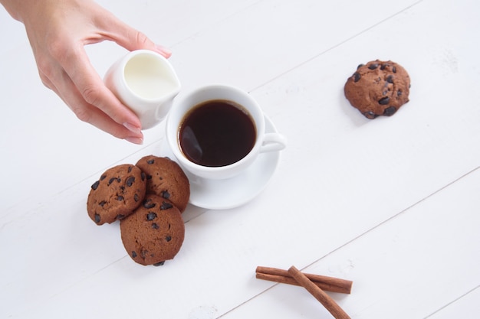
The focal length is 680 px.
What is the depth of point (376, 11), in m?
0.711
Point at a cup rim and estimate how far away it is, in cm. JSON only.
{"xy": [177, 124], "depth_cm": 62.6}
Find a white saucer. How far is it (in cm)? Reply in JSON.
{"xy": [232, 185], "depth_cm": 64.2}
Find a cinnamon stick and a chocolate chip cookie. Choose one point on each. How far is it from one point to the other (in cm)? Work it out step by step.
Cinnamon stick: pixel (313, 278), depth ~ 64.0 cm
Chocolate chip cookie: pixel (153, 231), depth ~ 61.4 cm
Gap across the image ~ 15.5 cm
Depth gap = 64.0 - 61.4 = 2.6 cm
Straight-line distance = sqrt(gap across the image**2 + depth gap**2) = sqrt(15.5**2 + 2.6**2) = 15.7 cm
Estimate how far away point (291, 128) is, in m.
0.683
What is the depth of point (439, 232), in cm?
65.4
